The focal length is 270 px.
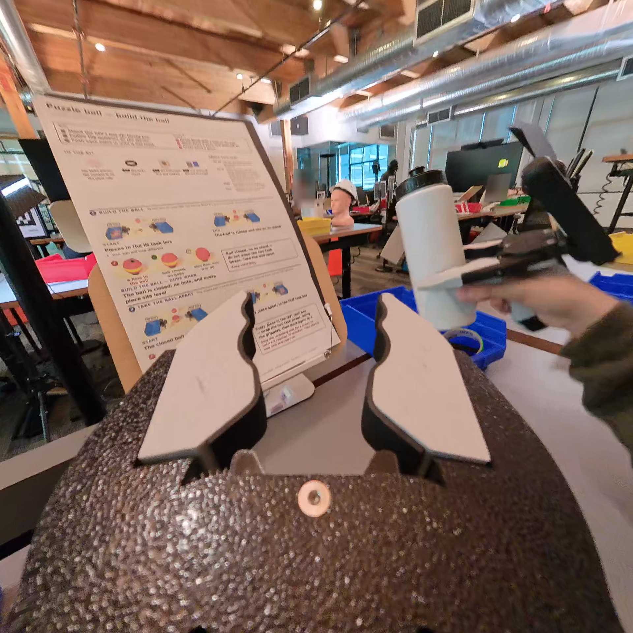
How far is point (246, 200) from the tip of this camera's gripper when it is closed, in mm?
360

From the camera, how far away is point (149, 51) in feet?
12.831

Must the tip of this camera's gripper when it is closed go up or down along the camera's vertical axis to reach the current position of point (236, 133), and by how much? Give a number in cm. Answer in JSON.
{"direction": "up", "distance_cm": 30.9}

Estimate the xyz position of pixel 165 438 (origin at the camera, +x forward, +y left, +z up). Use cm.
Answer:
(6.3, 3.6, -2.9)

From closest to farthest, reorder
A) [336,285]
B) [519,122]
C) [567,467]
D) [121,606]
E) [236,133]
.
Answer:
[121,606] < [567,467] < [236,133] < [519,122] < [336,285]

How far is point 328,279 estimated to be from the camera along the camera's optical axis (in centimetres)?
49.1

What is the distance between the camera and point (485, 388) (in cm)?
7.5

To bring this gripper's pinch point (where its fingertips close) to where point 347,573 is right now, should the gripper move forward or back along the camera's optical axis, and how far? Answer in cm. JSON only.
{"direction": "back", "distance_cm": 10.2}

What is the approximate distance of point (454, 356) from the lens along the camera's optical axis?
0.087 metres

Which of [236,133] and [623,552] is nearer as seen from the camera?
[623,552]

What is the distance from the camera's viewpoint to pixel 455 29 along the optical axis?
9.287ft

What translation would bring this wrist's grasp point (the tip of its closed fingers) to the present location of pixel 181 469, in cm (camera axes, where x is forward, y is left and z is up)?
(-8.6, 2.9, -4.3)

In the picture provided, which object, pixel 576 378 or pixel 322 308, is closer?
pixel 576 378

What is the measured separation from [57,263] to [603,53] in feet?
23.079

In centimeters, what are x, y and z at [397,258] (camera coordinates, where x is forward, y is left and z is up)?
(352.7, -107.9, 76.9)

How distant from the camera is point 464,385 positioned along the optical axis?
0.250 ft

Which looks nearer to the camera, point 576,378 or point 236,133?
point 576,378

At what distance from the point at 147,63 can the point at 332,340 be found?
692.9 centimetres

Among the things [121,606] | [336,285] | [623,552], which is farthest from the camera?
[336,285]

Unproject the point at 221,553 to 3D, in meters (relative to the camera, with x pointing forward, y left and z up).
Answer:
(0.043, 0.015, -0.038)

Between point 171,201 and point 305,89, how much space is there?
5.725m

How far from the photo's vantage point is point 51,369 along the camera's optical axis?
1892mm

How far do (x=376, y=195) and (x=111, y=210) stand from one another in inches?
206.82

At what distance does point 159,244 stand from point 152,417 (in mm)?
347

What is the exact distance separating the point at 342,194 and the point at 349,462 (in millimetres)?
2359

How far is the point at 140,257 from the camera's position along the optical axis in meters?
0.333

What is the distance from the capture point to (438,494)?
0.050m
